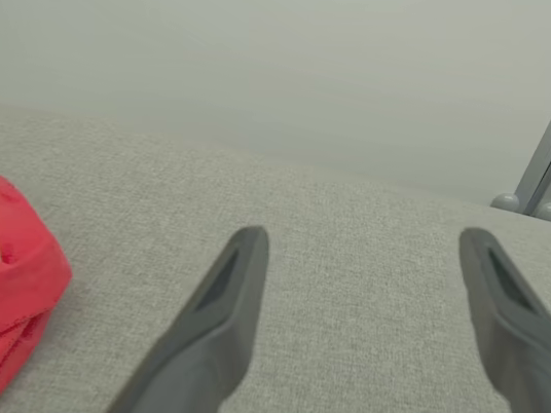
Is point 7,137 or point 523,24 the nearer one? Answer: point 7,137
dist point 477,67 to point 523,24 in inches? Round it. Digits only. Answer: 3
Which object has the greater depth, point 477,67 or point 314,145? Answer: point 314,145
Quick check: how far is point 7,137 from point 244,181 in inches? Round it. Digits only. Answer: 7
